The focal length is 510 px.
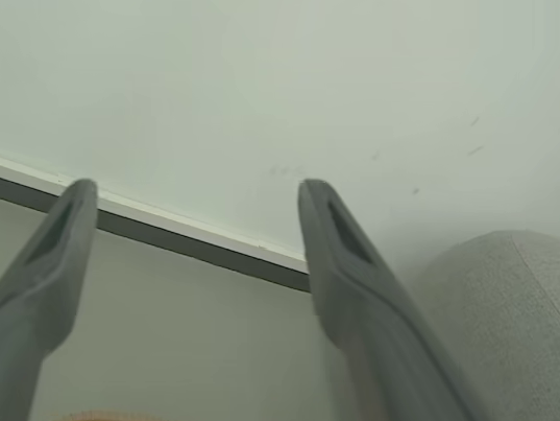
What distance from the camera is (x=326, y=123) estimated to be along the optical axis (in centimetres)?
67.0

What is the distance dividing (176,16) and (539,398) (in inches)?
21.12

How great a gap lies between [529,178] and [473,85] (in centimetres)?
19.3

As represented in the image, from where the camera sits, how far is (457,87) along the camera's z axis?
2.183 ft

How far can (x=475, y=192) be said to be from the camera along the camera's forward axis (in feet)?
2.569

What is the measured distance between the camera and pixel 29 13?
51.5cm

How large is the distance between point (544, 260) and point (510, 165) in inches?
7.35

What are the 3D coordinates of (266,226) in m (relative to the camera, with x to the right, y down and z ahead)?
(-0.021, 0.022, 0.768)

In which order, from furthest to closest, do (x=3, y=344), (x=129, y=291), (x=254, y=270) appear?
(x=254, y=270)
(x=129, y=291)
(x=3, y=344)

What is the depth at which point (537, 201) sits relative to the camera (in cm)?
81.0

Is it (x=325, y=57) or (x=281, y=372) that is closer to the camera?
(x=325, y=57)

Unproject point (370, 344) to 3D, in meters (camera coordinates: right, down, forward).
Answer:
(0.013, 0.020, 0.080)

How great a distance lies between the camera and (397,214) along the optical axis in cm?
79.0

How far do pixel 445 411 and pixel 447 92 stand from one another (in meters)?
0.652

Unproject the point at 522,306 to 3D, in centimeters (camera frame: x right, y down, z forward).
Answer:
(25.5, 10.1, 58.3)

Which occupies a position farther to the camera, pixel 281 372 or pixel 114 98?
pixel 281 372

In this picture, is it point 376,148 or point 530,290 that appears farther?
point 376,148

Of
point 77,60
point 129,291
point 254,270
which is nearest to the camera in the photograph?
point 77,60

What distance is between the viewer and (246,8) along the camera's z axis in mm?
557

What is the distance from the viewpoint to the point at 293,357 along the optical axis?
0.767 metres

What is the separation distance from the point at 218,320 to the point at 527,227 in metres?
0.496

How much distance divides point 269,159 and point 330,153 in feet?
0.269

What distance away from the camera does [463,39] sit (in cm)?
62.4
